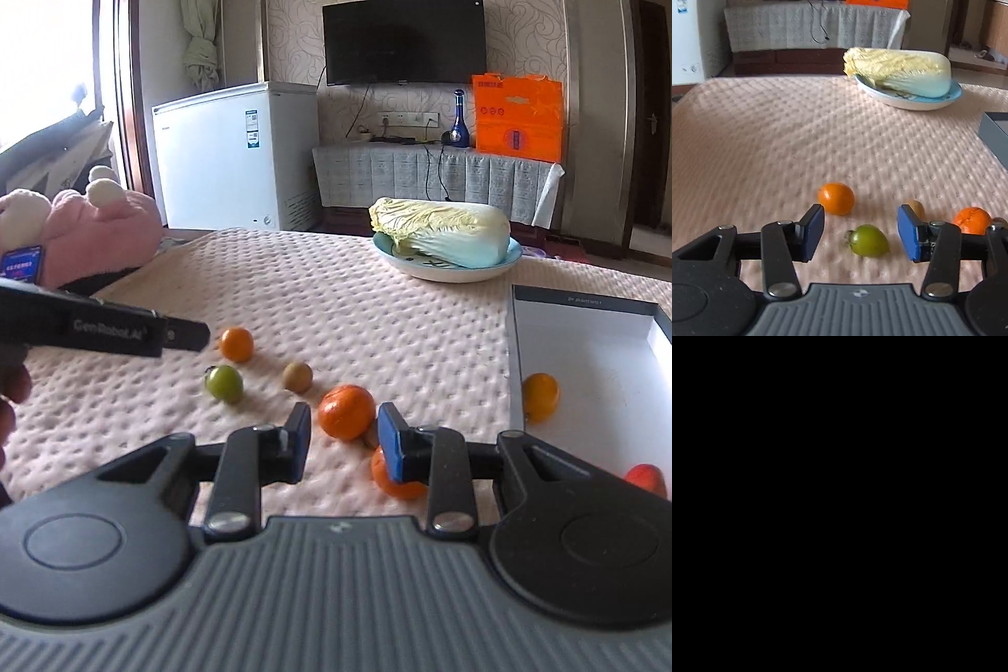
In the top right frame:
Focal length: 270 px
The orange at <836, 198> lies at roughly 24.0 cm from the camera.
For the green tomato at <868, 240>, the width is 3.0 cm.
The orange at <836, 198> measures 3.5 cm across.
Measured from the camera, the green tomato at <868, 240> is 20.5 cm away.
